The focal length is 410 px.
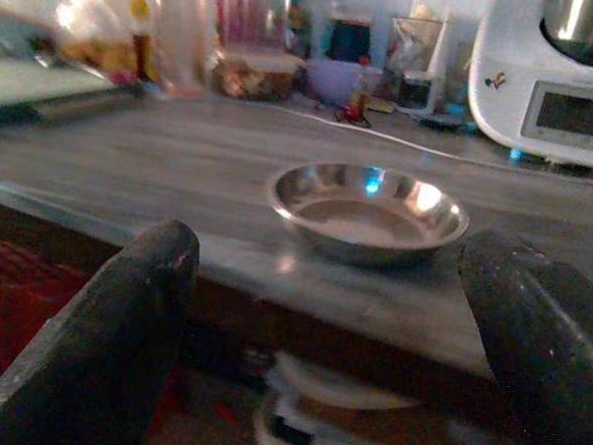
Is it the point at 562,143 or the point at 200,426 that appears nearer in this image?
the point at 562,143

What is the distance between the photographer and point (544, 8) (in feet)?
1.623

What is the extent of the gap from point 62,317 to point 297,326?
15.0cm

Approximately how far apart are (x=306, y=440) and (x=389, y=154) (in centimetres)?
43.1

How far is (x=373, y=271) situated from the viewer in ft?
0.755

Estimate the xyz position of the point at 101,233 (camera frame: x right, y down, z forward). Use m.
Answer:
(-0.123, 0.007, 0.256)

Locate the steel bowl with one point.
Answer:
(366, 209)

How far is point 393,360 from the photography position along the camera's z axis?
0.188 m

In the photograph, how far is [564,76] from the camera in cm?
47.6

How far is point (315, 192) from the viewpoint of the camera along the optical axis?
30.7cm

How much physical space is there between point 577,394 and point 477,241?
0.127ft

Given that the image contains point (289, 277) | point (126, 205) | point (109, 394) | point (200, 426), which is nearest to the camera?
point (109, 394)

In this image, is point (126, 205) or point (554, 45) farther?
point (554, 45)

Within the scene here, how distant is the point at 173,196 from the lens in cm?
30.2

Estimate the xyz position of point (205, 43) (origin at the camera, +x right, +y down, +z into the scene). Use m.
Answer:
(-0.137, -0.271, 0.611)

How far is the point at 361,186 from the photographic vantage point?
1.030ft

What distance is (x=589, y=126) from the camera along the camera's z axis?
0.467 meters

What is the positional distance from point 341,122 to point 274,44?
188 mm

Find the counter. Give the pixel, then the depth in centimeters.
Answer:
(179, 156), 38.6 centimeters
